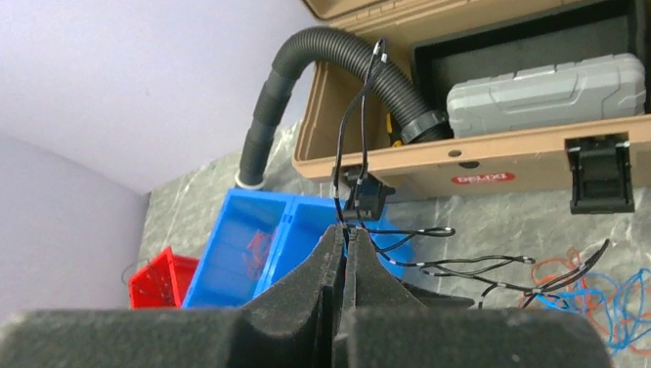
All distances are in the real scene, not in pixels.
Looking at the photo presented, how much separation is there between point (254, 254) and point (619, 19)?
63.0 centimetres

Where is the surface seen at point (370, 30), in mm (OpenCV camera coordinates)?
(64, -214, 587)

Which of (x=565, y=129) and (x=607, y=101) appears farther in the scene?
(x=607, y=101)

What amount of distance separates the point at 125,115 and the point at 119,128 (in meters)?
0.049

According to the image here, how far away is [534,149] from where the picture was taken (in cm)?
37.7

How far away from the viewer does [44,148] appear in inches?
37.39

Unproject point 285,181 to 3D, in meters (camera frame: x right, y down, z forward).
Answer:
(-0.073, -0.006, 0.814)

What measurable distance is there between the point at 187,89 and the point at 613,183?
2.289 feet

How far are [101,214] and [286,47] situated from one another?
66.3 cm

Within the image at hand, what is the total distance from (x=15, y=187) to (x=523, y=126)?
0.934 meters

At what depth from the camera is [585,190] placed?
36.9 centimetres

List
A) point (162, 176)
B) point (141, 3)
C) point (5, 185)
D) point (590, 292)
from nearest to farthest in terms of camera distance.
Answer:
point (590, 292), point (141, 3), point (5, 185), point (162, 176)

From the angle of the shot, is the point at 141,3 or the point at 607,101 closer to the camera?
the point at 607,101

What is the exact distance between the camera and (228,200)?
710mm

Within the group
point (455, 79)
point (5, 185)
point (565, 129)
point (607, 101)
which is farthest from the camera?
point (5, 185)

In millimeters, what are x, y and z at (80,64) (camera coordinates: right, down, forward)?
(-416, -204, 756)

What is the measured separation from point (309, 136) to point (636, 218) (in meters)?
0.409

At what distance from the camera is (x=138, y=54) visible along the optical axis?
2.410 ft

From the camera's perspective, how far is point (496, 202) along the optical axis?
1.823ft

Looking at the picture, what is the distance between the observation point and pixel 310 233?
0.635 meters

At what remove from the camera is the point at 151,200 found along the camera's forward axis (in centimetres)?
105.9

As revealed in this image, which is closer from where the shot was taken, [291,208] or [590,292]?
[590,292]

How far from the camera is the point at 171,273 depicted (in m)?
0.751
